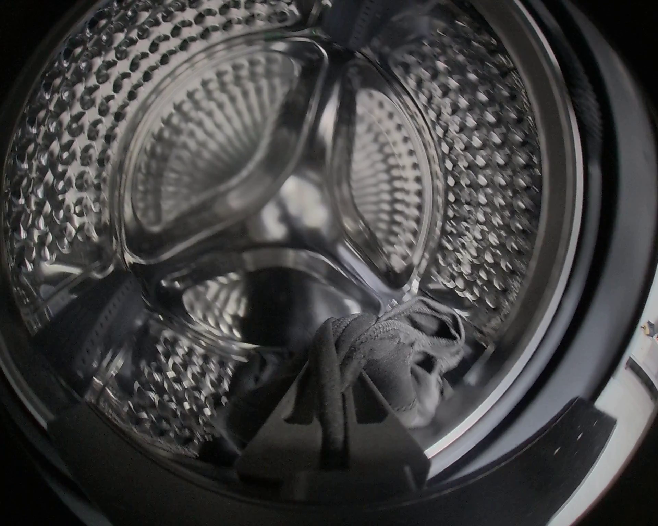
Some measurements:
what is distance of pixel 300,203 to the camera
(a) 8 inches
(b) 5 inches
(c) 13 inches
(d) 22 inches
(a) 8 inches
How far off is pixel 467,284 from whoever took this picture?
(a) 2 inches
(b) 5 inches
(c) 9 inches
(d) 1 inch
(c) 9 inches
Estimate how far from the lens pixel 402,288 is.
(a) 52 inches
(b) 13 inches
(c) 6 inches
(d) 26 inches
(b) 13 inches
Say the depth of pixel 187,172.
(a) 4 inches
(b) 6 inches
(b) 6 inches
